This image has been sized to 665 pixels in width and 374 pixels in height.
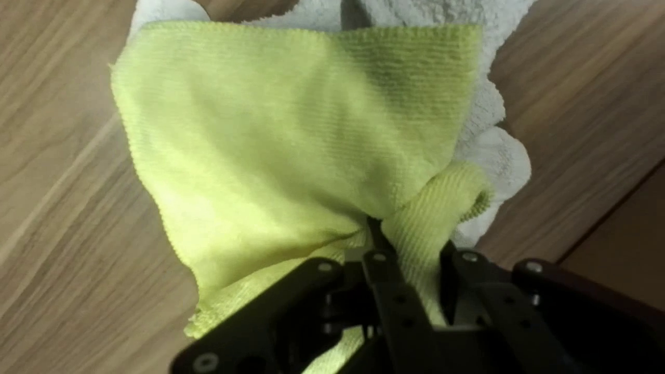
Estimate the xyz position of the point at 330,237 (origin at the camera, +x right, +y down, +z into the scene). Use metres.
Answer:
(-0.001, 0.021, 0.164)

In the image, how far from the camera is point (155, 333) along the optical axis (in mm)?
252

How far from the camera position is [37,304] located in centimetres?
24.3

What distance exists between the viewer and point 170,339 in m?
0.254

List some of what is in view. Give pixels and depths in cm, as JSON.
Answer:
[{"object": "yellow cloth", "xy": [291, 129], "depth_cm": 15.4}]

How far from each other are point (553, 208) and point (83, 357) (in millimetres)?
323

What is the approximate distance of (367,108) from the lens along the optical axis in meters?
0.141

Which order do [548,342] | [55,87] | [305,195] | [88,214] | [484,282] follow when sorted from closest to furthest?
[548,342]
[484,282]
[305,195]
[55,87]
[88,214]

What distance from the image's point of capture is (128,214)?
0.228 meters

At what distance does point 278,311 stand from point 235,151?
0.087 m

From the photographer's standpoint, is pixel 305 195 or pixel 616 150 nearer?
pixel 305 195

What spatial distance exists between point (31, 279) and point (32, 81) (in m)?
0.121

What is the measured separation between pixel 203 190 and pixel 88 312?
0.145m

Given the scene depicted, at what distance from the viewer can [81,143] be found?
21.5 centimetres

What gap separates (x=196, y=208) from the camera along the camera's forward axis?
17.7 cm

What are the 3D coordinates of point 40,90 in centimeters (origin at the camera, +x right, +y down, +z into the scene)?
(-15.8, -5.3, 20.6)

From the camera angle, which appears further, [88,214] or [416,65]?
[88,214]

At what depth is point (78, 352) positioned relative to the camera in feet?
0.834
